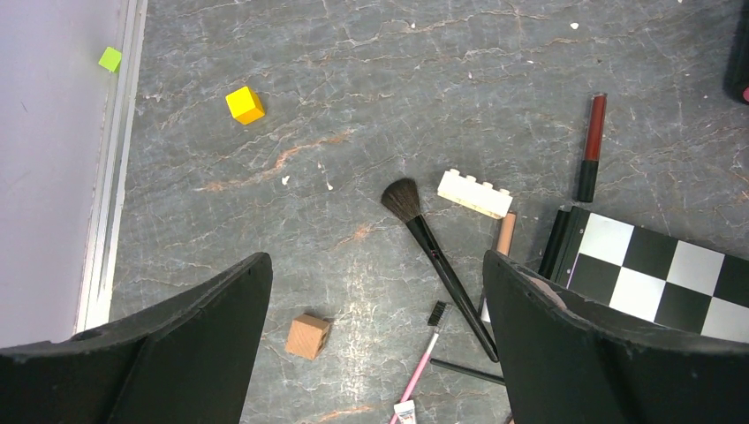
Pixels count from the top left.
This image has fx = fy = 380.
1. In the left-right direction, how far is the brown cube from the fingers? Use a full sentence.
Centering the tool tip on the brown cube calls for a sideways translation of 64 millimeters to the left.
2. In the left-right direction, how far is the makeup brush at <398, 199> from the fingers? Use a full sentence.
Centering the tool tip on the makeup brush at <398, 199> calls for a sideways translation of 20 millimeters to the right.
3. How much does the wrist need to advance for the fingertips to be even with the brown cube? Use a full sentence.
Only counting the approach direction, the brown cube is forward of the fingertip plane by 56 millimeters.
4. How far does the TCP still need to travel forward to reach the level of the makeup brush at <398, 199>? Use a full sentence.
The forward distance from the fingertips along the approach axis to the makeup brush at <398, 199> is 158 millimeters.
